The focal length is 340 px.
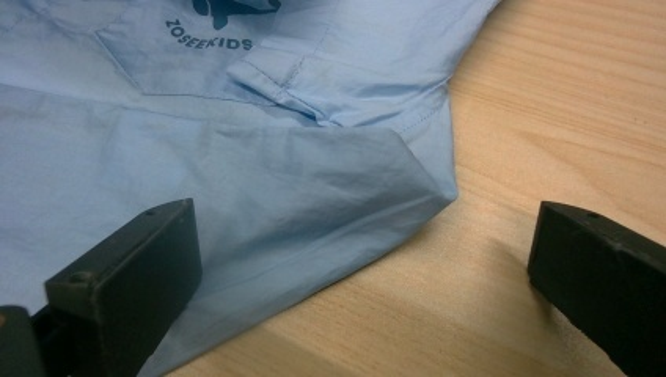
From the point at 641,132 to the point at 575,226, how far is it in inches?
3.21

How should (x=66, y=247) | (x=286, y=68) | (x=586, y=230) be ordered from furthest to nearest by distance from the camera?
(x=286, y=68) → (x=66, y=247) → (x=586, y=230)

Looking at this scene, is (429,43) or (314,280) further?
(429,43)

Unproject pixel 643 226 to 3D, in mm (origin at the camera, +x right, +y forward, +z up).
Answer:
(95, 103, -12)

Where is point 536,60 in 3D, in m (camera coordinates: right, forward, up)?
(0.081, 0.135, 0.051)

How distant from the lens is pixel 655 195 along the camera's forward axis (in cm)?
10.8

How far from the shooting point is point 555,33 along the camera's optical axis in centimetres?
14.2

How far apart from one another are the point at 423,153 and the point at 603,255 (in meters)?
0.046

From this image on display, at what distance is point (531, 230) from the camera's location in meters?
0.103

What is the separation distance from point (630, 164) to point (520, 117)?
0.038m

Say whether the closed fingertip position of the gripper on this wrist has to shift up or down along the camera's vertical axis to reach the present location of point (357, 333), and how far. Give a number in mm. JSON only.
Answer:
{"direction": "down", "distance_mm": 32}

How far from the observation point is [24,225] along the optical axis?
9.2cm

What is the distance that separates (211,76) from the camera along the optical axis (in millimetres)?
115

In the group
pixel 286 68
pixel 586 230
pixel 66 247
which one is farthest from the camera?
pixel 286 68

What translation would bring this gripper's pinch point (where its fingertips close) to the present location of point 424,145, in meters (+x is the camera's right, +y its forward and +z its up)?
(0.017, -0.016, 0.019)

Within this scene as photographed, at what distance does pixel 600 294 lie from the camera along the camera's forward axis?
0.066m

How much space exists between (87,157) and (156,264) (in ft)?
0.185

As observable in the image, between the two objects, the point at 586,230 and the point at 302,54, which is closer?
the point at 586,230

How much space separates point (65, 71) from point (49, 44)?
1.9 centimetres

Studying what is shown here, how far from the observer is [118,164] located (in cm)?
9.9

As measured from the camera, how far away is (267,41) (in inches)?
4.72

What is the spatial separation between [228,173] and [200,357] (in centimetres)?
4.5

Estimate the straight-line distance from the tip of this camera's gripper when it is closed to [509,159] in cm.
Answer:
5.3

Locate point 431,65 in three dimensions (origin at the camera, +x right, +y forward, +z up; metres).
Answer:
(0.031, 0.107, 0.039)

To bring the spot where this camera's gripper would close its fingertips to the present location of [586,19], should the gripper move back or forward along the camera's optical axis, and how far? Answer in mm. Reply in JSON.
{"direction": "forward", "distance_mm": 34}

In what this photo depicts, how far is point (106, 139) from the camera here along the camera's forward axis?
0.337 feet

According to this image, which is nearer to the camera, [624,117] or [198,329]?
[198,329]
